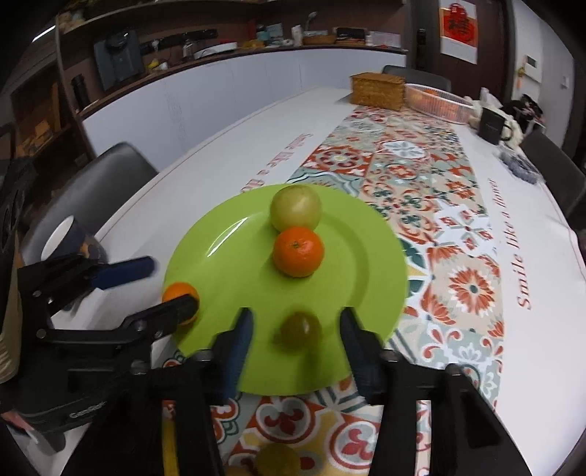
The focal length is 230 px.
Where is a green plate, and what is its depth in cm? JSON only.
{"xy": [222, 256], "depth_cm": 22.0}
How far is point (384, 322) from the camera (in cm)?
14.8
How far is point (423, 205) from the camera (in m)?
0.25
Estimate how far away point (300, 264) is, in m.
0.18
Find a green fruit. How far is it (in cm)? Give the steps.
Pixel: (296, 205)
Edge pixels: (270, 209), (321, 206)
Apparent size = √((321 - 270)² + (209 - 206)²) = 51 px
Real size ≈ 4.7 cm
Depth = focal length · real size / apparent size = 230 · 4.7 / 51 = 21.2 cm
